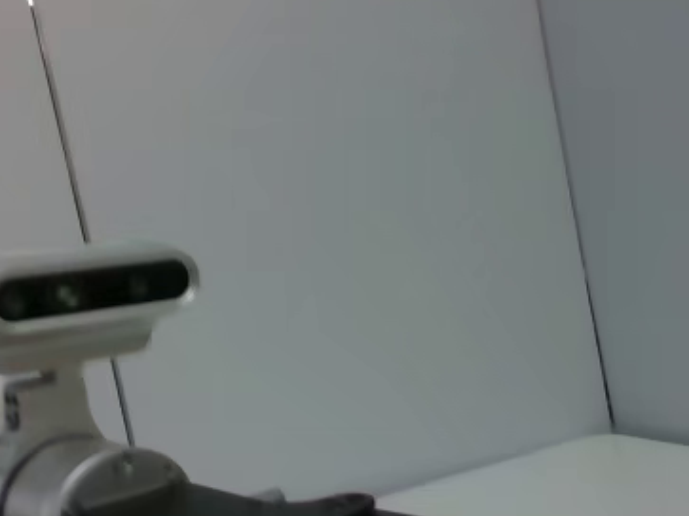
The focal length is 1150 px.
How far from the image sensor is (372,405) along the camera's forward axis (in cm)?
93.3

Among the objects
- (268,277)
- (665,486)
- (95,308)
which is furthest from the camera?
(268,277)

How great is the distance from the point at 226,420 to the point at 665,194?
0.379 metres

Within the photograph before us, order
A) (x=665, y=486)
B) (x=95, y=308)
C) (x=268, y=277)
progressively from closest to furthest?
1. (x=95, y=308)
2. (x=665, y=486)
3. (x=268, y=277)

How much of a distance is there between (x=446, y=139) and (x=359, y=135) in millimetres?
77

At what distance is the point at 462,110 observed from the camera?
954 millimetres

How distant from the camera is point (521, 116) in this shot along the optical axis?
3.185 ft

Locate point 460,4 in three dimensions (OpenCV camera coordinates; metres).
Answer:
(0.095, -0.208, 0.952)

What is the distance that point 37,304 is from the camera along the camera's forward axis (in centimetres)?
42.1

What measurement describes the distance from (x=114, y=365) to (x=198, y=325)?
0.068m

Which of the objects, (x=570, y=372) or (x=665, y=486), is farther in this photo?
(x=570, y=372)

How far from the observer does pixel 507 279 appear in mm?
971

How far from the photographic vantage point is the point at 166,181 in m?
0.875

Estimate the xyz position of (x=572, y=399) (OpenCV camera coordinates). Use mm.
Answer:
(200, 124, 994)

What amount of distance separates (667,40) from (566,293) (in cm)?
25.1

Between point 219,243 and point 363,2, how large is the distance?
225 millimetres

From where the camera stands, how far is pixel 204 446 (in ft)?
2.906

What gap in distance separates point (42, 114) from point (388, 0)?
28.5 centimetres

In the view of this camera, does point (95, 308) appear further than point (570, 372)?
No

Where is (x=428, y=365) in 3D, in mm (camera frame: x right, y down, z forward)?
(69, 89, 948)

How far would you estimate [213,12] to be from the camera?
2.904 feet

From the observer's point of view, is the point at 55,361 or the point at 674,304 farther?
the point at 674,304

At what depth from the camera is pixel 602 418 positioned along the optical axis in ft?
3.293
